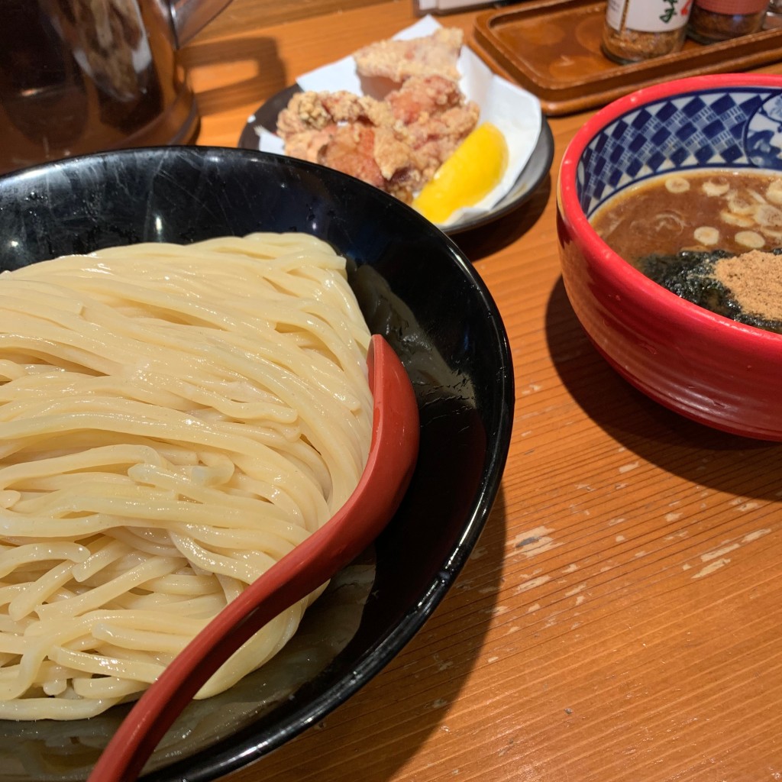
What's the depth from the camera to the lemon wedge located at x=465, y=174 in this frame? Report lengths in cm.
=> 51.4 cm.
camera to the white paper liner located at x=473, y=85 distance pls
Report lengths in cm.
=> 58.7 cm.
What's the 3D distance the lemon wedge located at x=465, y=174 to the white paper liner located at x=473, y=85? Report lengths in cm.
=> 10.1 cm.
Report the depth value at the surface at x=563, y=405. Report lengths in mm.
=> 432 mm.
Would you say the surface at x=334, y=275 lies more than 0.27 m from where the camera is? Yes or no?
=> Yes.
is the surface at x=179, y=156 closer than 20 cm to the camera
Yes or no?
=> No.
